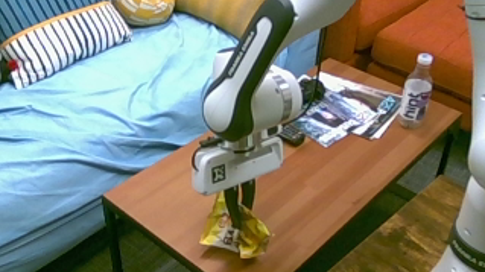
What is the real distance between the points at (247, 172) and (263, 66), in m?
0.303
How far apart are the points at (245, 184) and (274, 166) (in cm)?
6.9
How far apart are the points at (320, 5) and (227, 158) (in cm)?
35.9
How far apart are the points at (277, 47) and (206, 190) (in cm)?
32.4
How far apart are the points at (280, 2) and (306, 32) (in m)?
0.060
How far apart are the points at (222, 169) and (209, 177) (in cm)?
3.3
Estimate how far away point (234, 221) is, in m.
1.155
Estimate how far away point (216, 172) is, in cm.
107.9
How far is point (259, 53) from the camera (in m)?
0.879
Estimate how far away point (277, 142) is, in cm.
115.5
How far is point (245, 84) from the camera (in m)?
0.902
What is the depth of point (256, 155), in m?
1.137
